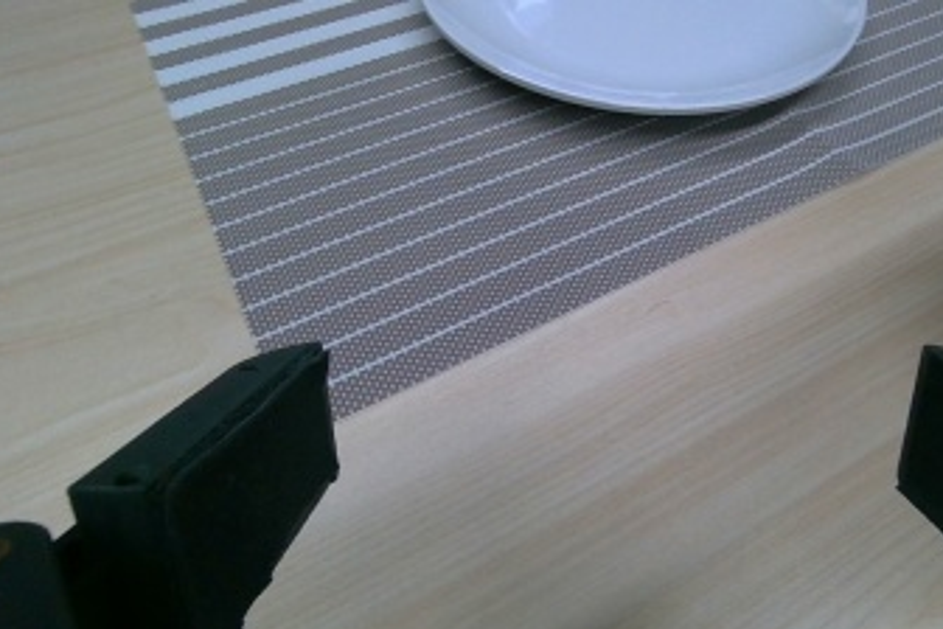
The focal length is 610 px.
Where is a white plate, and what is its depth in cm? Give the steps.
Pixel: (674, 57)
Opposite edges: (472, 57), (843, 57)
Size in pixels = 843 - 472 = 371 px
Physical size: about 14.9 cm
Distance = focal length * physical size / size in pixels = 610 * 14.9 / 371 = 24.5 cm
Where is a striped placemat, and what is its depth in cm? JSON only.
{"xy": [439, 203], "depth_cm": 22.1}
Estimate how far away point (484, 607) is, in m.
0.15
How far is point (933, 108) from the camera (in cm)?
26.0
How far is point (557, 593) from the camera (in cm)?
15.6
